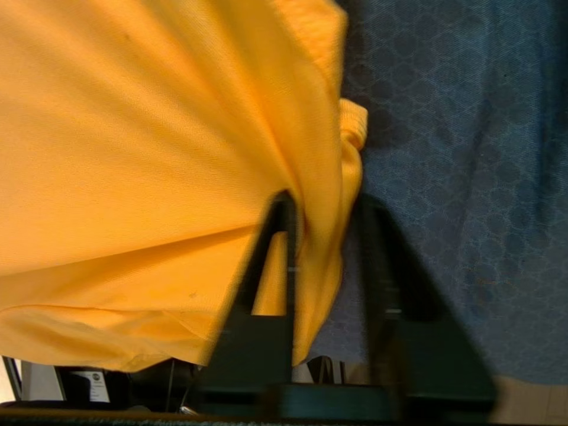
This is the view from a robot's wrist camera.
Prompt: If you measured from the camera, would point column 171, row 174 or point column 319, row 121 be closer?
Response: Point column 319, row 121

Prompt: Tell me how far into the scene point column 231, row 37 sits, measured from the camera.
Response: 10.6 cm

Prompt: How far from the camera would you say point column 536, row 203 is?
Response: 12.2 cm

